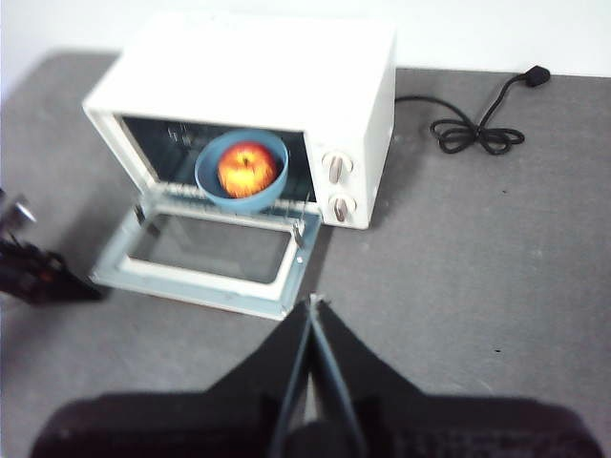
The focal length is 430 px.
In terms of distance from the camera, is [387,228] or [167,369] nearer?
[167,369]

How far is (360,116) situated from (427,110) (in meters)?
0.349

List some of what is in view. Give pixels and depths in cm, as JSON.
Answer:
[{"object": "red-yellow apple", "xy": [245, 168], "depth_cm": 53.0}, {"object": "bowl", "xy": [211, 191], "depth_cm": 54.4}]

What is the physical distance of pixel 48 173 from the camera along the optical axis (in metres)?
0.769

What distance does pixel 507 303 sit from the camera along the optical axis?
0.544 metres

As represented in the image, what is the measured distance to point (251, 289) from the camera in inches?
22.32

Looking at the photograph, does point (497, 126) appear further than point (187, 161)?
Yes

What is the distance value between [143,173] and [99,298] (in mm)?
189

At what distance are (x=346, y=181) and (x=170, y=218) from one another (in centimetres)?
31.3

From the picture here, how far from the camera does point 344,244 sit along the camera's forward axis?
0.624 metres

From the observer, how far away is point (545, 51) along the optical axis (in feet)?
2.466

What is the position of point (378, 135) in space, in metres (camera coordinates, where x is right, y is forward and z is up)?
(0.083, 0.549, 0.118)

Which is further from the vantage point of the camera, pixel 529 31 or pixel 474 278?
pixel 529 31

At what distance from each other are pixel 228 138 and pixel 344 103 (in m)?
0.157

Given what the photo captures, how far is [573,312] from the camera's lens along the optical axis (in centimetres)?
52.9

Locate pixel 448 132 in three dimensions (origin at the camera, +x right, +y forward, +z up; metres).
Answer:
(0.220, 0.702, 0.156)

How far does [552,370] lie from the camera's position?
0.493 metres

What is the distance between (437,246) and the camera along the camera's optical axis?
0.603 m
